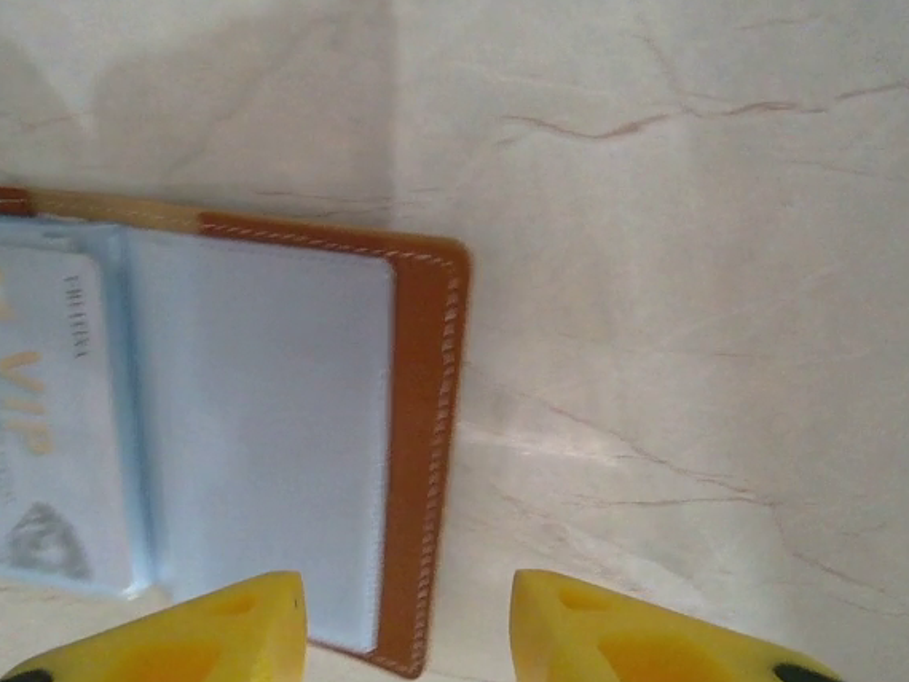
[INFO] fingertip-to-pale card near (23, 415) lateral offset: Left by 91 mm.
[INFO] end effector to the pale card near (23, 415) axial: 60 mm.
